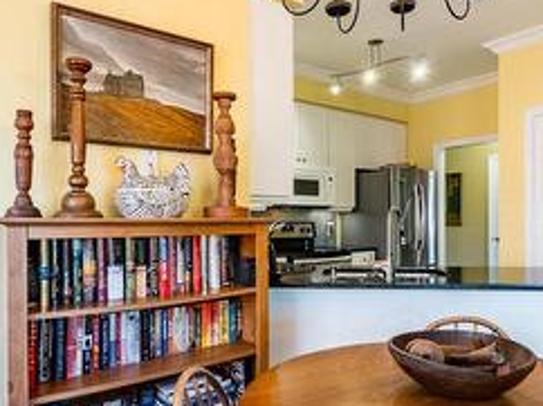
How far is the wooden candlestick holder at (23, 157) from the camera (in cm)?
151.9
